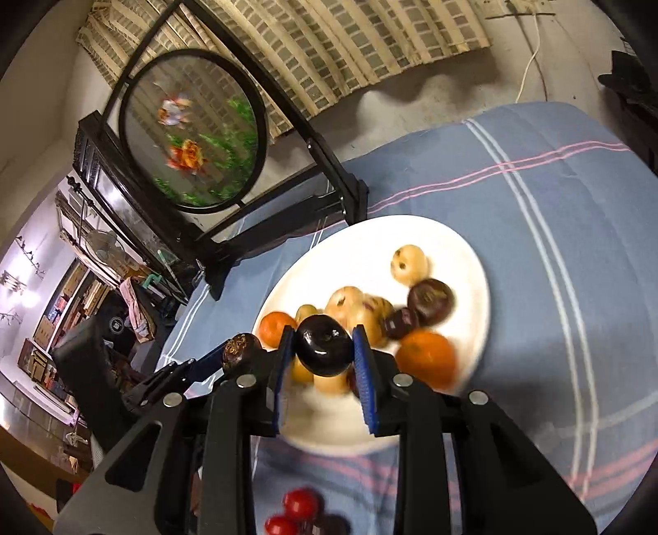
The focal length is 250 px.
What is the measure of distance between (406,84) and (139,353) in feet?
8.437

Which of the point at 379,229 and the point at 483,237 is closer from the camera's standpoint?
the point at 483,237

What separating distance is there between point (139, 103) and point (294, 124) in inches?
10.89

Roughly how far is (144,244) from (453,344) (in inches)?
77.65

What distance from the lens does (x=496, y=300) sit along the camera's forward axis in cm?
17.3

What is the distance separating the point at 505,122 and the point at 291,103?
330 millimetres

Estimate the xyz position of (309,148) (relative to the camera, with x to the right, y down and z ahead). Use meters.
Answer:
(-0.021, -0.152, 0.296)

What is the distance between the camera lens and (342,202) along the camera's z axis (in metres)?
0.329

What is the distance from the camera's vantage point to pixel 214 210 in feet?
1.351

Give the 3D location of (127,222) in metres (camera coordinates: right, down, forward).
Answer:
(-1.420, -0.333, 1.375)

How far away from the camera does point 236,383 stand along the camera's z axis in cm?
7.5

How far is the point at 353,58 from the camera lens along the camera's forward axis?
613 millimetres

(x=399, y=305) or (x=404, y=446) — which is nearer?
(x=404, y=446)

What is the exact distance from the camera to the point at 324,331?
4.59 inches

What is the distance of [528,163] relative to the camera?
0.695 feet

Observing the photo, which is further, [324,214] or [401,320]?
[324,214]

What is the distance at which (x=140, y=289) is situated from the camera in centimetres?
163.5

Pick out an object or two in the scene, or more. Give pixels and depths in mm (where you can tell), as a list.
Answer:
- glossy dark plum-like fruit [324,345]: 112 mm
- striped cloth [555,288]
